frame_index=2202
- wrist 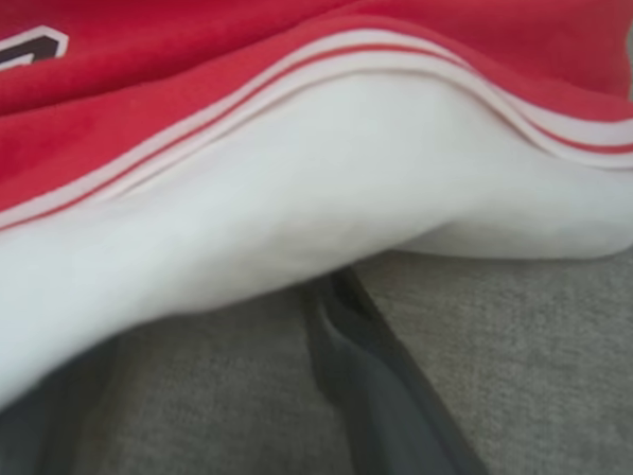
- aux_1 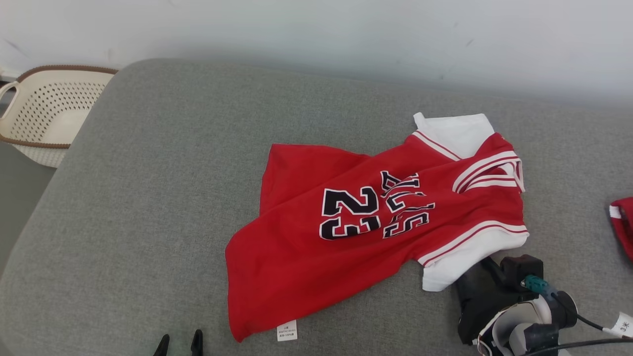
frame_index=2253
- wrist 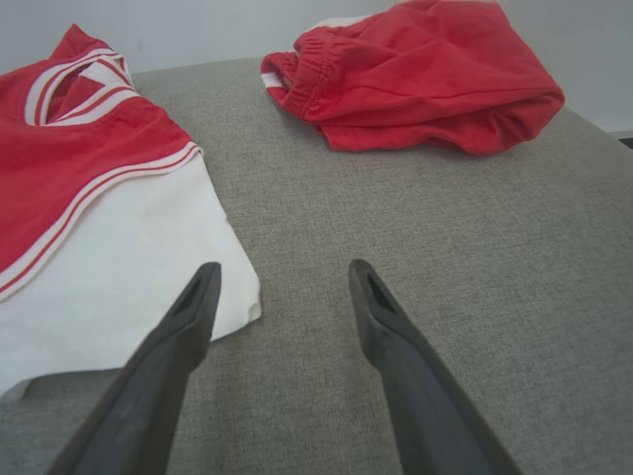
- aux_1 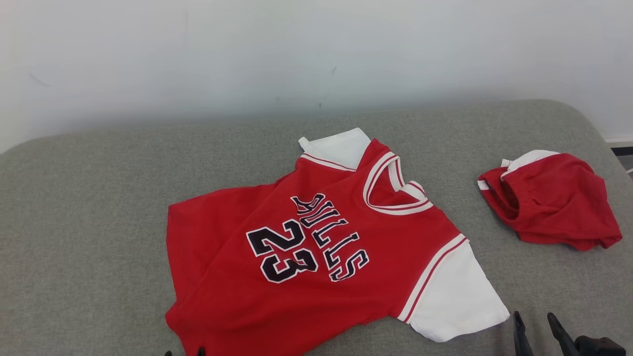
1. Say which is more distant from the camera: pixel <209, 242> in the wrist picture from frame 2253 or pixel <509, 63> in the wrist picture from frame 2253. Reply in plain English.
Pixel <509, 63> in the wrist picture from frame 2253 is more distant.
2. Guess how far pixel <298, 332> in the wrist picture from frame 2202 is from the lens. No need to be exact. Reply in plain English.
Depth: 3 inches.
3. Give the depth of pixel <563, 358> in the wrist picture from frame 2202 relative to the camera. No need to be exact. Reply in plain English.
Pixel <563, 358> in the wrist picture from frame 2202 sits about 4 inches away.
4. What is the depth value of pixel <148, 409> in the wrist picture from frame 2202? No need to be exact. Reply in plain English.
Somewhere near 3 inches.
